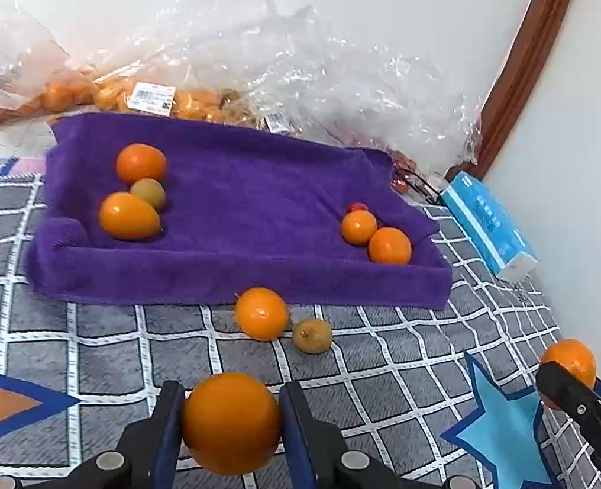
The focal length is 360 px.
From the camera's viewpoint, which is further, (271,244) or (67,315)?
(271,244)

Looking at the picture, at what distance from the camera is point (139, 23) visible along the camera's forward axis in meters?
0.387

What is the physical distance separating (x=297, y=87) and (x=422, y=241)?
0.803ft

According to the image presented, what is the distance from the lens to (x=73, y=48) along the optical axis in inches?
15.16

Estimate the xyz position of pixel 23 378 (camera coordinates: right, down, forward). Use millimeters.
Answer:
(-137, 64, 133)

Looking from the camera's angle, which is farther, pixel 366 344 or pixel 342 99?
pixel 342 99

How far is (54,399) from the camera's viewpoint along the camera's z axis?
134 millimetres

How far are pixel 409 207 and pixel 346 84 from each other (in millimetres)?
181

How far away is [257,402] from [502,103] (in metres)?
0.791

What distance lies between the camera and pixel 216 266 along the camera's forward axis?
8.21 inches

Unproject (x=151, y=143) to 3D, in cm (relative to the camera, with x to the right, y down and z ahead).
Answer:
(-14.0, -10.3, 32.5)

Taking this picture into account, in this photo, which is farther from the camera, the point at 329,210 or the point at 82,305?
the point at 329,210

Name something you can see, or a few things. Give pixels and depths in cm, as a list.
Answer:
- blue tissue pack [487, 225]: 45.8 cm
- purple towel tray [236, 279]: 22.0 cm
- small greenish fruit [312, 334]: 22.1 cm

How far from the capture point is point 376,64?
1.282ft

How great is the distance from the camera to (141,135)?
31.9 centimetres

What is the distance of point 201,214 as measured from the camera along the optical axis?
287 millimetres

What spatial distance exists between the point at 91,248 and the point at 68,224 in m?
0.022

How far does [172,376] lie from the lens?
0.174 m
